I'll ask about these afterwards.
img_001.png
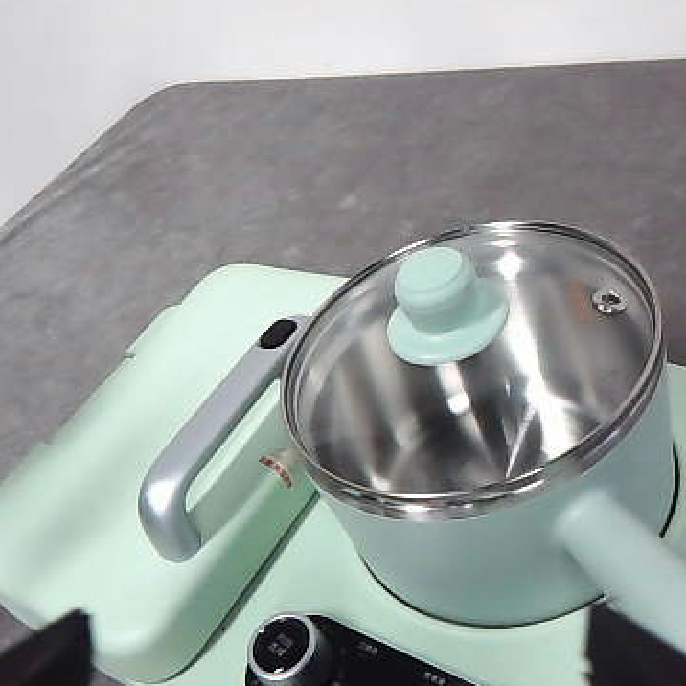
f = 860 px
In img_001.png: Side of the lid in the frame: right.
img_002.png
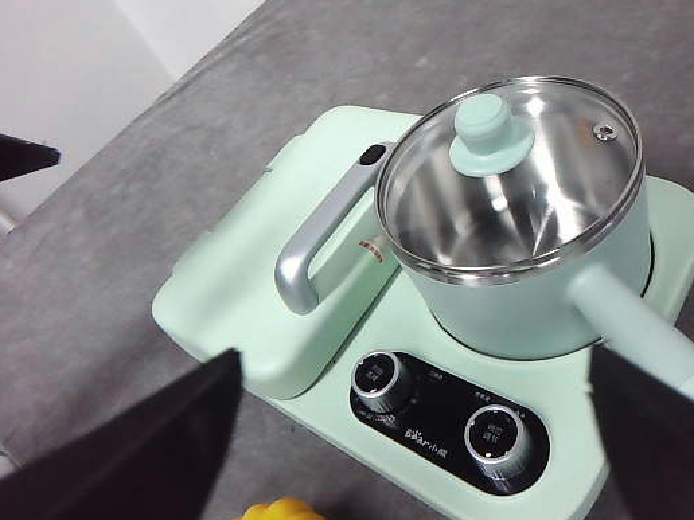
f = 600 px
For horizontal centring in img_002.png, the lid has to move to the left.
